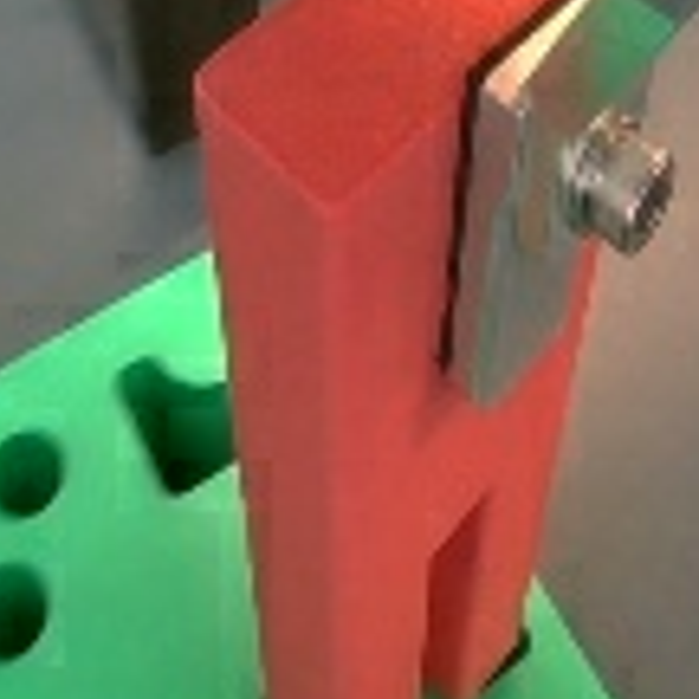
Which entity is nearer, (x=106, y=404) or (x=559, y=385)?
(x=559, y=385)

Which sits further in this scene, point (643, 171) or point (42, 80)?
point (42, 80)

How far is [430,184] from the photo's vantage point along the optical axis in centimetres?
12.1

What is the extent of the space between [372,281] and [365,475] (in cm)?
2.9

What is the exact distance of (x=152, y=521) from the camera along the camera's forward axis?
26.7 centimetres

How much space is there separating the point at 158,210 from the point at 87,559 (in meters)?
0.149

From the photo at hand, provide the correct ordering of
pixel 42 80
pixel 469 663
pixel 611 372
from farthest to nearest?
1. pixel 42 80
2. pixel 611 372
3. pixel 469 663

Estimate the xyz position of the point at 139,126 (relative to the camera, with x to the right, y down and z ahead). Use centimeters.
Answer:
(-8.3, -6.5, 40.8)

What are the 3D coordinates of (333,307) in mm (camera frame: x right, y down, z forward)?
(-2, -3, 118)

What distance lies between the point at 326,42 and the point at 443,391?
44 millimetres

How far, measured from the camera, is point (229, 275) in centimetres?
13.2

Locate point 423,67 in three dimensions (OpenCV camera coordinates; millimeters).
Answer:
(9, -24, 120)

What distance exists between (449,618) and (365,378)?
0.317 feet

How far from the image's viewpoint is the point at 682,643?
30.6cm

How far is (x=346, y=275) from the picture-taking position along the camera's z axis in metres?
0.116

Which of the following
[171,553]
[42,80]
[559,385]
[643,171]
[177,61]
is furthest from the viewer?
[42,80]

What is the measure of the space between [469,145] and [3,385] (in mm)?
202

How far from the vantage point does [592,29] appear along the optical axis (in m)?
0.121

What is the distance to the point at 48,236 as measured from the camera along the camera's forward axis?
14.97 inches

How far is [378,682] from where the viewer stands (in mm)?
182

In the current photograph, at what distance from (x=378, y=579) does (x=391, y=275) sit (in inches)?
2.01

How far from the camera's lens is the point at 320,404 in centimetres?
12.9

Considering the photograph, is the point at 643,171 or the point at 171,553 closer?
the point at 643,171
